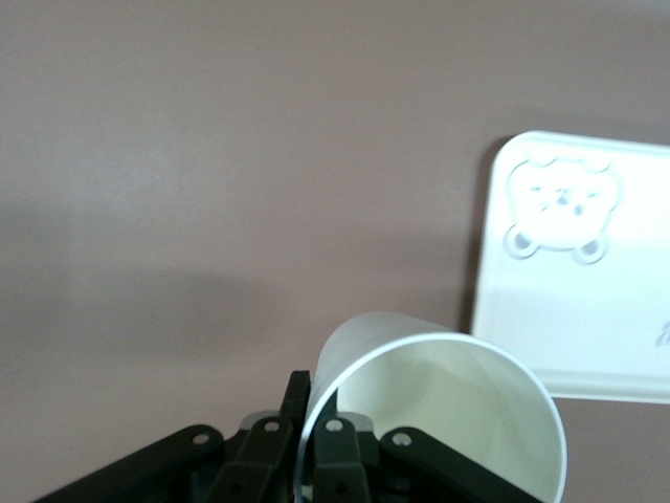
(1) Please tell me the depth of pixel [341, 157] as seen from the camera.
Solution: Estimated at 32.9cm.
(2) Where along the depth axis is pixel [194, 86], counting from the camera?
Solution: Close to 31.4cm.
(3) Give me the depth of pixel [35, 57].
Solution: Around 30.4cm.
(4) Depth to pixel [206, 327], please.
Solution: Estimated at 33.4cm.
